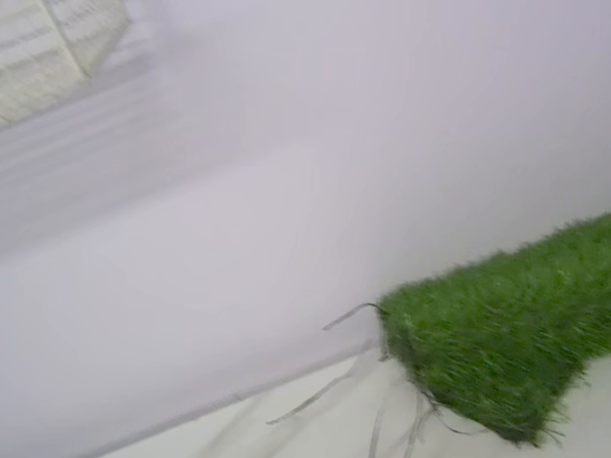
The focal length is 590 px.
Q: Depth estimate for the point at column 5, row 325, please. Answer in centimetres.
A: 55.2 centimetres
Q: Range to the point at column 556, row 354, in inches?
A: 17.2 inches
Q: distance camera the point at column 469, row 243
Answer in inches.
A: 21.9 inches
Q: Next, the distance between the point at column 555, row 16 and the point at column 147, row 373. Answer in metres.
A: 0.468 metres
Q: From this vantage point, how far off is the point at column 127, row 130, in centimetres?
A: 49.5 centimetres
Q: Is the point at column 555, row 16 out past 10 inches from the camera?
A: yes
